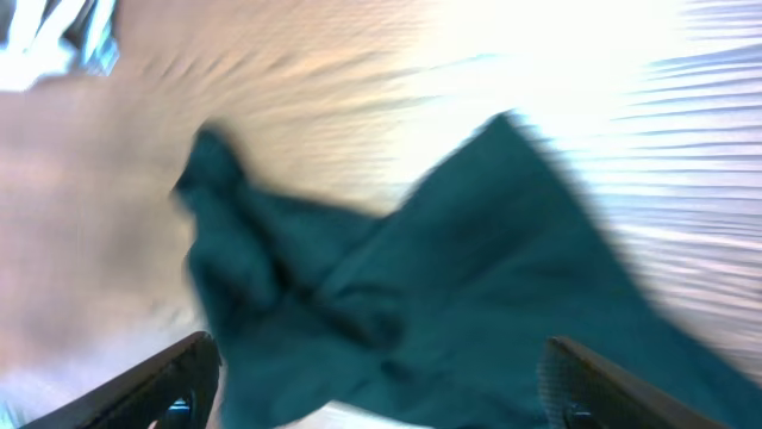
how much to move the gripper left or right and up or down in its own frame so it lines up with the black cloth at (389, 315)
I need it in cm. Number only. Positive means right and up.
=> [0.9, -14.5]
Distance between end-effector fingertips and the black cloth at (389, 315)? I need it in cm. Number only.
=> 24.1
